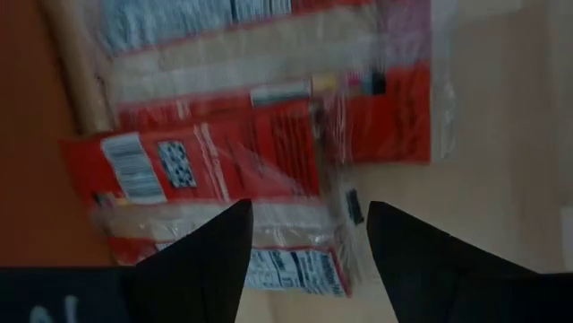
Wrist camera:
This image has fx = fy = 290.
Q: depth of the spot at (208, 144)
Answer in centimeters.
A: About 13.0 centimeters
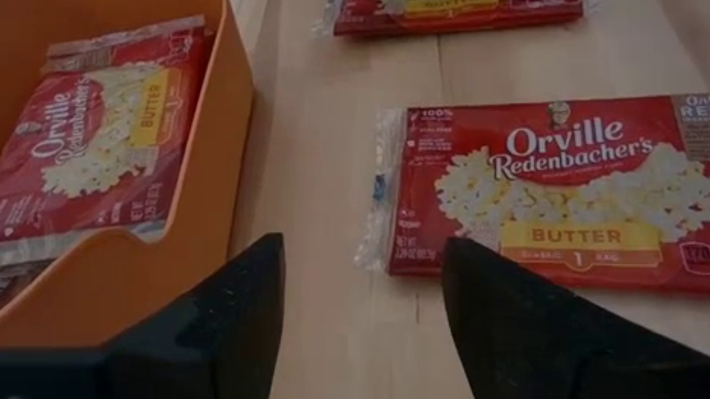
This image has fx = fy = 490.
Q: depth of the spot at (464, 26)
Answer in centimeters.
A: About 32.3 centimeters
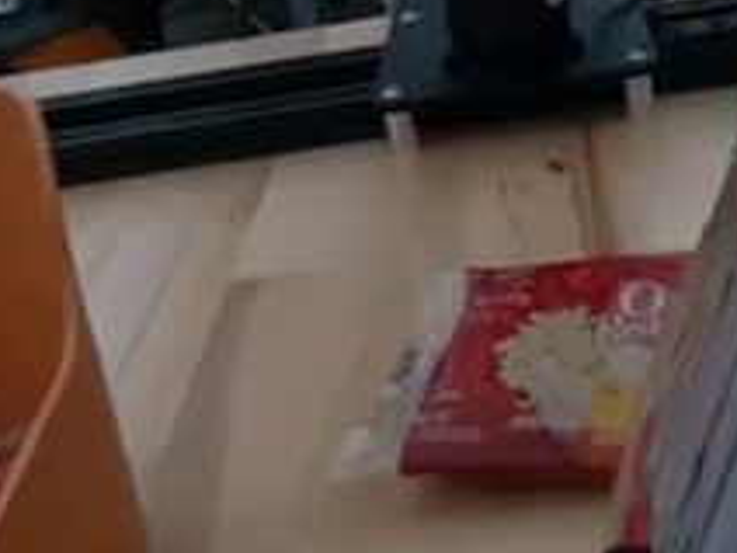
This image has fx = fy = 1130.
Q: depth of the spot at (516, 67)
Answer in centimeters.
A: About 51.7 centimeters
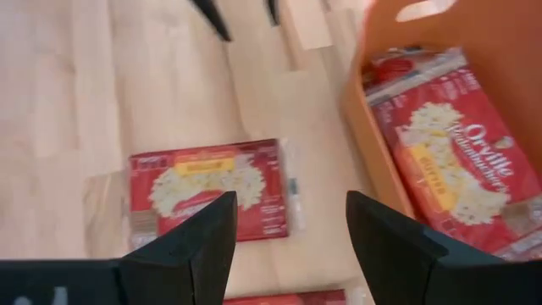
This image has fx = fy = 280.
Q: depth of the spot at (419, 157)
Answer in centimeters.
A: About 25.9 centimeters
